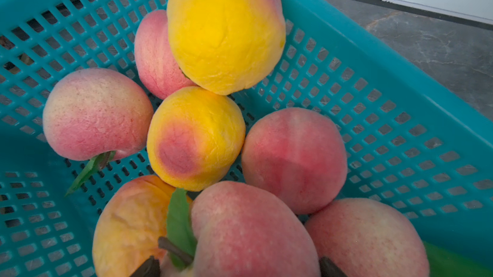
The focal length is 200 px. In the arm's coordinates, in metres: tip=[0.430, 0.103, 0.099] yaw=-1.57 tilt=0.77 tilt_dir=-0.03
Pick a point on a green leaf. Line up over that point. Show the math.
Green leaf: pixel (179, 221)
Going straight down, the gripper lands at: (239, 246)
Error right in the image ~ -0.029 m
Error up in the image ~ 0.010 m
Image right, in the arm's axes = (cos(yaw), sin(yaw)) = (cos(-1.57), sin(-1.57)) = (0.001, -1.000)
Image up, in the arm's axes = (-sin(yaw), cos(yaw)) = (1.000, 0.001)
Move = error right * image right + error up * image up = -0.029 * (0.001, -1.000) + 0.010 * (1.000, 0.001) = (0.010, 0.029) m
Goal = tip + move = (0.430, 0.103) + (0.010, 0.029) = (0.440, 0.132) m
Length of the move = sqrt(0.010**2 + 0.029**2) = 0.031 m
Already lined up (within 0.02 m)? 0.031 >= 0.02, so no
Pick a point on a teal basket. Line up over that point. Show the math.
Teal basket: pixel (390, 79)
Going straight down, the gripper lands at: (239, 246)
Error right in the image ~ 0.090 m
Error up in the image ~ 0.085 m
Image right, in the arm's axes = (cos(yaw), sin(yaw)) = (cos(-1.57), sin(-1.57)) = (0.001, -1.000)
Image up, in the arm's axes = (-sin(yaw), cos(yaw)) = (1.000, 0.001)
Move = error right * image right + error up * image up = 0.090 * (0.001, -1.000) + 0.085 * (1.000, 0.001) = (0.085, -0.090) m
Goal = tip + move = (0.430, 0.103) + (0.085, -0.090) = (0.515, 0.013) m
Length of the move = sqrt(0.085**2 + (-0.090)**2) = 0.124 m
Already lined up (within 0.02 m)? 0.124 >= 0.02, so no
